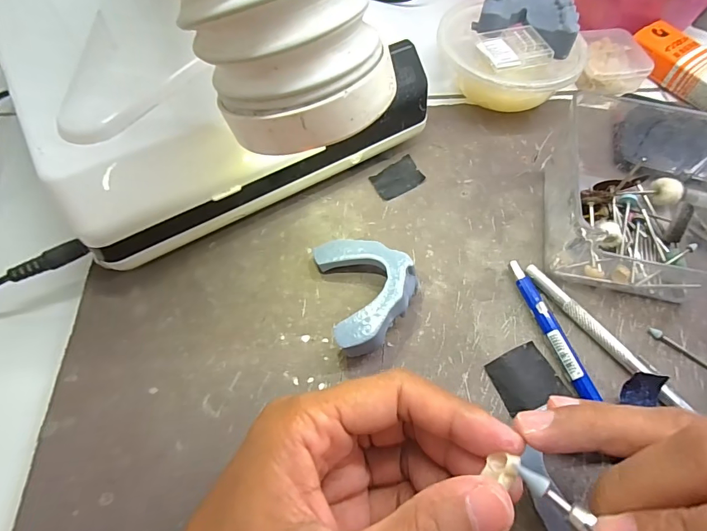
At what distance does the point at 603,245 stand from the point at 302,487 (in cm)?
20.4

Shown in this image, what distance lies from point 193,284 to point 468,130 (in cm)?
20.4

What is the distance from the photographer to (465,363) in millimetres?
214

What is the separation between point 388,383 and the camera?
150mm

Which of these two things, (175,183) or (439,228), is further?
(439,228)

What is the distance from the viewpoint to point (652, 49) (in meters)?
0.295

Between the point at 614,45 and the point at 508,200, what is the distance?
0.598ft

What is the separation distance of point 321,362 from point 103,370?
0.101m

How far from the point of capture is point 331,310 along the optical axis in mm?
230

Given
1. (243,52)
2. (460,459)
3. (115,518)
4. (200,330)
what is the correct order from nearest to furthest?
(243,52) → (460,459) → (115,518) → (200,330)

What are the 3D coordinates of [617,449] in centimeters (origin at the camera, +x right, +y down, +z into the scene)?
(8.2, 5.7, 12.5)

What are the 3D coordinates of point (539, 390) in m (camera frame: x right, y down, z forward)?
(0.094, 0.062, 0.204)

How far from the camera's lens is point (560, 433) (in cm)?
13.1

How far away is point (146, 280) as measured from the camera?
0.239 metres

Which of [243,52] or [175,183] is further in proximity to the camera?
[175,183]

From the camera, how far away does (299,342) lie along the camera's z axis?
0.223m

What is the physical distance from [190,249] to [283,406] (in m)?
0.128

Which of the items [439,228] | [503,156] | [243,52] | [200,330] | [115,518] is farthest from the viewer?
[503,156]

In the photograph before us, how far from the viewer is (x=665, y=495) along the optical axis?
10.7 centimetres

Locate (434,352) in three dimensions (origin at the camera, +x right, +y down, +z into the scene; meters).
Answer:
(0.043, 0.044, 0.217)

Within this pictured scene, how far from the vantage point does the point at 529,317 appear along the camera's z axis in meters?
0.221

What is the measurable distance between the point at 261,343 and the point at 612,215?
215 millimetres

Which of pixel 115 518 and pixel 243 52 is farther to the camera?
pixel 115 518
